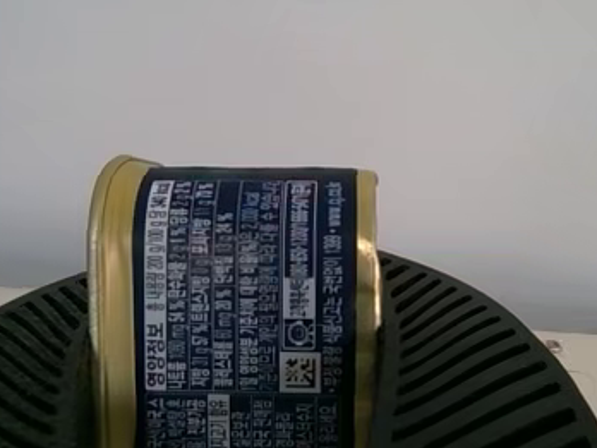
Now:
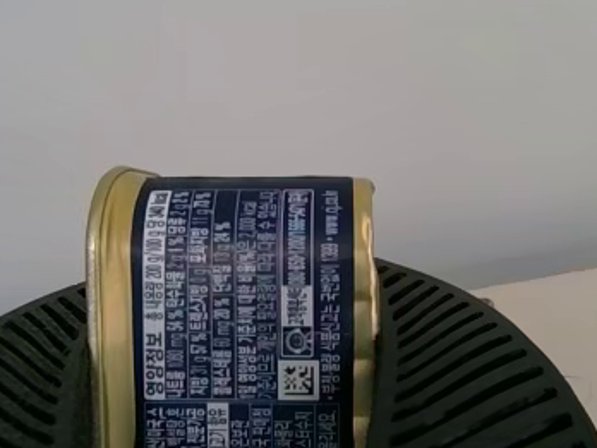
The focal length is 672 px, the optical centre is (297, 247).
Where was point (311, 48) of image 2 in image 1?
[496, 121]
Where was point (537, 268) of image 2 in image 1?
[577, 322]
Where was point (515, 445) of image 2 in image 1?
on the gripper
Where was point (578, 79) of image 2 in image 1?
out of view
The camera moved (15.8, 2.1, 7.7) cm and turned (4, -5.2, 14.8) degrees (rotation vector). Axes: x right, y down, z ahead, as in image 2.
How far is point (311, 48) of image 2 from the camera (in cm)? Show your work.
In image 1: (496, 121)
Lens distortion: small
Corrected for the turn = (496, 121) rotated by (-4, 5.2, -14.8) degrees = (527, 111)
Shift in x = 527 - 311 = 216 px
Pixels from centre = 527 - 297 = 230 px
Depth = (focal length · move right - pixels from centre · move ahead) / shift = (672 · 15.8 - 230 · 7.7) / 216 = (10617.6 - 1771) / 216 = 8846.6 / 216 = 41.0 cm
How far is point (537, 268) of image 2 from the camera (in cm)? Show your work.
In image 1: (577, 322)
Lens distortion: small
Corrected for the turn = (577, 322) rotated by (-4, 5.2, -14.8) degrees = (670, 288)
Shift in x = 670 - 537 = 133 px
Pixels from centre = 670 - 297 = 373 px
Depth = (focal length · move right - pixels from centre · move ahead) / shift = (672 · 15.8 - 373 · 7.7) / 133 = (10617.6 - 2872.1) / 133 = 7745.5 / 133 = 58.2 cm
